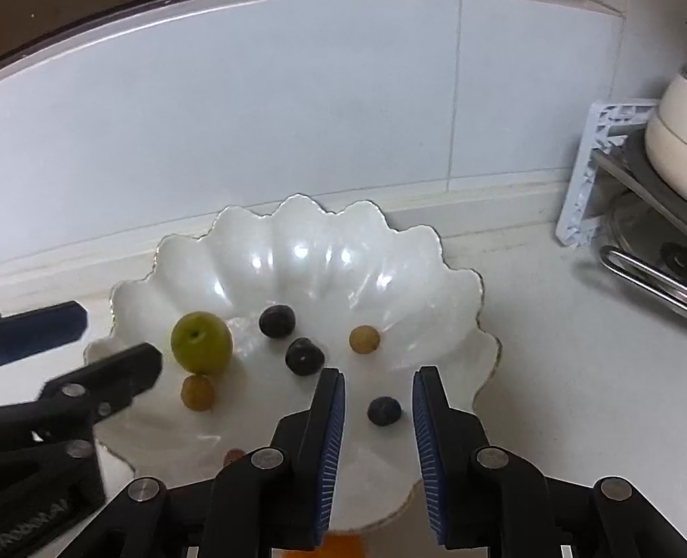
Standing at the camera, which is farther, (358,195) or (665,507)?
(358,195)

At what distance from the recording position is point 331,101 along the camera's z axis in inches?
12.74

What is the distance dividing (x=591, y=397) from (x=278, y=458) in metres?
0.29

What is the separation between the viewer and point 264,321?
1.065 feet

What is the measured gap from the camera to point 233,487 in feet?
0.23

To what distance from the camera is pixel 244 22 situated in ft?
0.87

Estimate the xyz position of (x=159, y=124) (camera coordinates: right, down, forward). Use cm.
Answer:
(-15.7, -12.8, 30.7)

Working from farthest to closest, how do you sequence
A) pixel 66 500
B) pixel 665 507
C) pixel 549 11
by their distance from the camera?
pixel 549 11, pixel 665 507, pixel 66 500

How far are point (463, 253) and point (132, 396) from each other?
348mm

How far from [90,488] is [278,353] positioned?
24.7 centimetres

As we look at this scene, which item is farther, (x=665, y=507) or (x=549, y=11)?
(x=549, y=11)

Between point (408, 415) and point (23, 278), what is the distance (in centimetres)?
42.8

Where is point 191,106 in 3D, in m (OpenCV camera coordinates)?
(-0.127, -0.140, 0.304)

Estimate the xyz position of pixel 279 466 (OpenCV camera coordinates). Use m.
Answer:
(-0.013, 0.037, 0.076)

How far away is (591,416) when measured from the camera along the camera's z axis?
265 mm

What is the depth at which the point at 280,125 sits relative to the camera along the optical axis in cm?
33.1

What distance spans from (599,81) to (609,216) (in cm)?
14.5

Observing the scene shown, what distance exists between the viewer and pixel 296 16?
26.9 centimetres

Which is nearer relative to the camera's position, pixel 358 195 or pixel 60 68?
pixel 60 68

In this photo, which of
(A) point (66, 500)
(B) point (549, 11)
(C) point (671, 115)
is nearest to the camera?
(A) point (66, 500)

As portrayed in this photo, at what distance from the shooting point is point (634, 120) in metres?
0.29

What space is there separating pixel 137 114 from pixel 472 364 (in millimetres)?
321

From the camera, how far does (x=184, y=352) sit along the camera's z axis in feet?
0.94
